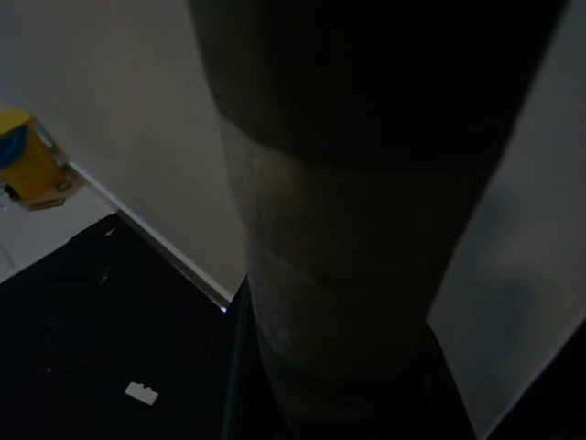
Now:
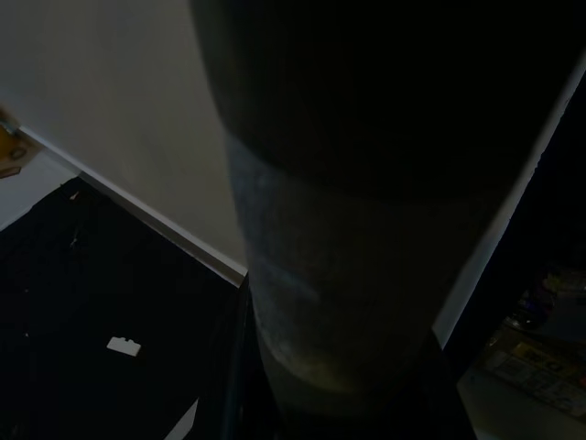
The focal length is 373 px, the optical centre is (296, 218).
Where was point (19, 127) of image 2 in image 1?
[68, 162]
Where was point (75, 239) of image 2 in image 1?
[106, 275]
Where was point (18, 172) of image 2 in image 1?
[62, 204]
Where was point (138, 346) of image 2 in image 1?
[156, 394]
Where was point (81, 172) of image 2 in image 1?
[118, 210]
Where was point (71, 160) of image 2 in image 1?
[111, 197]
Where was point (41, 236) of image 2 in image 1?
[74, 269]
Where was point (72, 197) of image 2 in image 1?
[108, 233]
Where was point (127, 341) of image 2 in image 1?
[145, 388]
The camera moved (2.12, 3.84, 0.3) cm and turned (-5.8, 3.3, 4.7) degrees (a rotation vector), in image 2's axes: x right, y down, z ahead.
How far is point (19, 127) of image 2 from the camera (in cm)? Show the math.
In image 1: (68, 162)
Lens distortion: small
With the camera's turn undone = (68, 162) rotated by (5.8, -3.3, -4.7) degrees = (27, 141)
Disparity in y = 141 − 127 = 14 px
Pixels from centre = 141 − 218 = -77 px
Depth = (focal length × move down − pixels from centre × move ahead) ÷ disparity = (373 × 3.84 − (-77) × 0.3) ÷ 14 = (1432.32 − (-23.1)) ÷ 14 = 1455.42 ÷ 14 = 104.0 cm
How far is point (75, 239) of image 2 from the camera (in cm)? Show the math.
In image 1: (106, 275)
Lens distortion: small
With the camera's turn undone = (106, 275) rotated by (5.8, -3.3, -4.7) degrees = (85, 255)
Disparity in y = 255 − 239 = 16 px
Pixels from centre = 255 − 218 = 37 px
Depth = (focal length × move down − pixels from centre × move ahead) ÷ disparity = (373 × 3.84 − 37 × 0.3) ÷ 16 = (1432.32 − 11.1) ÷ 16 = 1421.22 ÷ 16 = 88.8 cm
